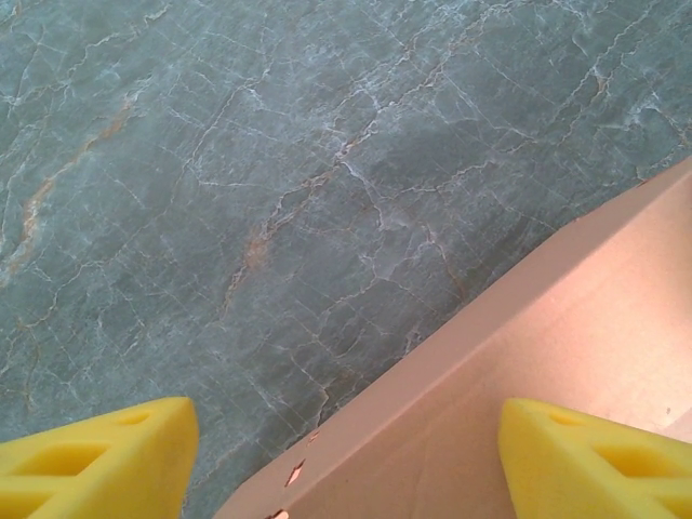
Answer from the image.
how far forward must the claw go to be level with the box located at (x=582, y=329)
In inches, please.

0.5 inches.

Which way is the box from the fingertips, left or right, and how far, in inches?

Right: 2.1 inches.

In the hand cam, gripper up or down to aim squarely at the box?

Up.

